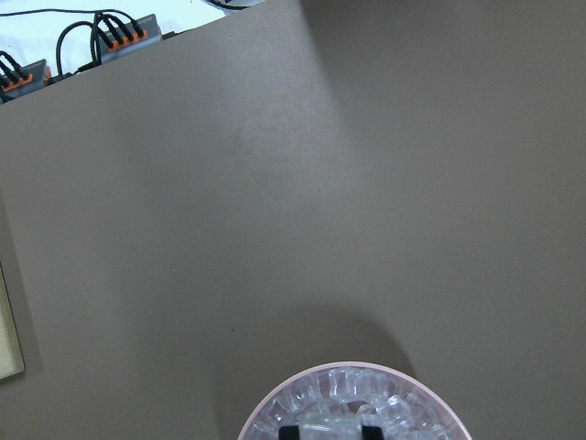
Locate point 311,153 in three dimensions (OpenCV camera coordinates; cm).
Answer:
(1.9, -7.2, 46.7)

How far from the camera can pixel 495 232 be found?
43.8 cm

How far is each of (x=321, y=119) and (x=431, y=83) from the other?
127mm

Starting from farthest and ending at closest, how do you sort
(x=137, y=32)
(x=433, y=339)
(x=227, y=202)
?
1. (x=137, y=32)
2. (x=227, y=202)
3. (x=433, y=339)

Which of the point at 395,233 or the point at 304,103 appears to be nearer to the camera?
the point at 395,233

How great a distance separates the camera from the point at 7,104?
506 millimetres

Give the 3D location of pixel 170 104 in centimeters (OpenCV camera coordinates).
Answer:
(-14.2, -13.2, 48.9)

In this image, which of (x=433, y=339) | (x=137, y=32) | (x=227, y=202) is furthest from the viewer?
(x=137, y=32)

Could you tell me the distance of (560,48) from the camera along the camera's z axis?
18.20 inches

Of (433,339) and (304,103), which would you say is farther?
(304,103)

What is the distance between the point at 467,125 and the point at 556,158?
9.7 cm

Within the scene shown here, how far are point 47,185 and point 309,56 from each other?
1.099 feet

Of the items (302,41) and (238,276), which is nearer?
(238,276)

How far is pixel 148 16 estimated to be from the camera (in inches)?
23.60

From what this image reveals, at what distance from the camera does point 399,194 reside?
45.2cm

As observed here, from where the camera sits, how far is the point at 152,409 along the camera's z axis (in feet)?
1.436

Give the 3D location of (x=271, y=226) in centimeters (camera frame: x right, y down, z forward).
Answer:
(-2.4, 0.9, 45.8)

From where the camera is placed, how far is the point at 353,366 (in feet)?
1.138

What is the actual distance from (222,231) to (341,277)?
0.451 ft

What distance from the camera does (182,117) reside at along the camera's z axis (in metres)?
0.485

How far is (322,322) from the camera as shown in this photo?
43.8 centimetres

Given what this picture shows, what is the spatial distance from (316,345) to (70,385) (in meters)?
0.265

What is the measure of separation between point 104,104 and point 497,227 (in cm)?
45.9
